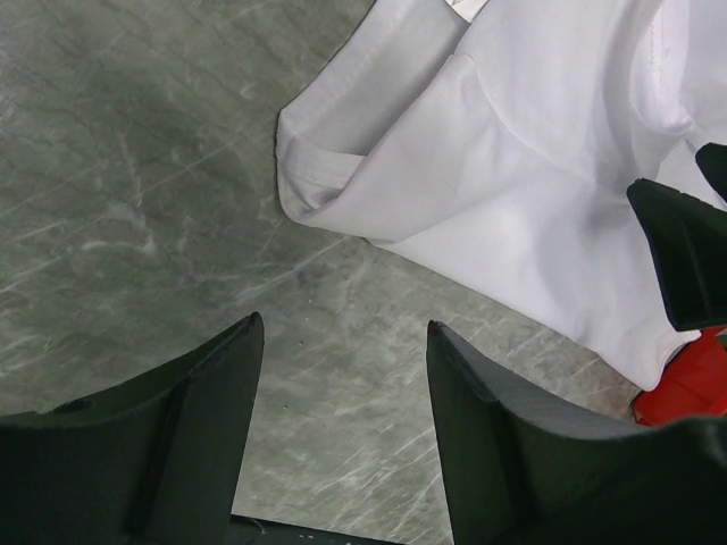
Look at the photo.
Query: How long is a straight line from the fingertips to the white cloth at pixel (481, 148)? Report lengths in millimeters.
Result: That's about 112 mm.
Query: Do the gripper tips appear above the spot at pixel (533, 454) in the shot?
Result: Yes.
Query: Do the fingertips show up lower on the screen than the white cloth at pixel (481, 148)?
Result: Yes.
